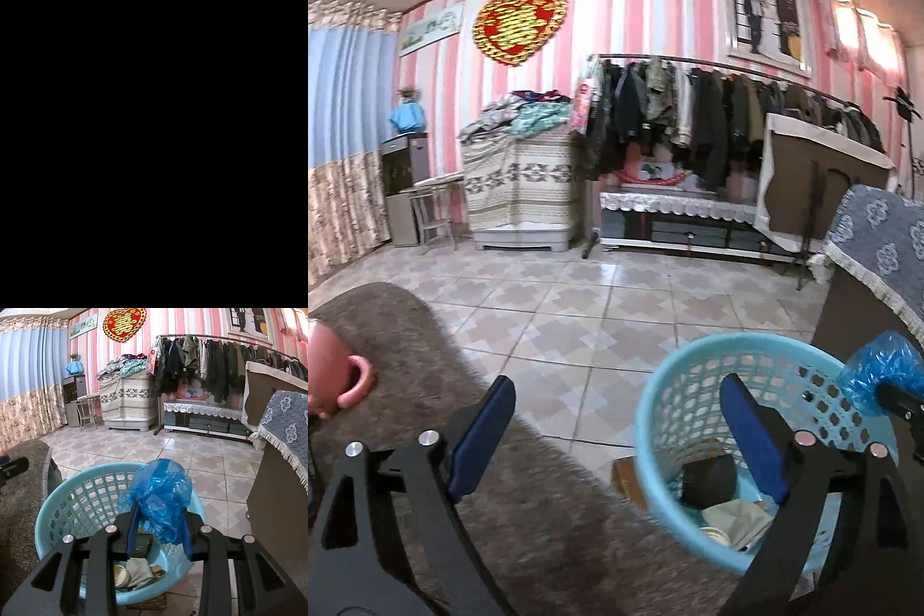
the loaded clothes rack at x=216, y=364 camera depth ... 120 cm
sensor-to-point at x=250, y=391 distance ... 109 cm
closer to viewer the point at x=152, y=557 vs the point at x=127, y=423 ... the point at x=152, y=557
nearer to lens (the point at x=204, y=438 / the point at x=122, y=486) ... the point at x=122, y=486
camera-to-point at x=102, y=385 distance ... 178 cm
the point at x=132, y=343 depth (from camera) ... 173 cm
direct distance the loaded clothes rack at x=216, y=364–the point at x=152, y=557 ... 171 cm
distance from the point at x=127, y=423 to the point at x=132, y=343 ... 139 cm
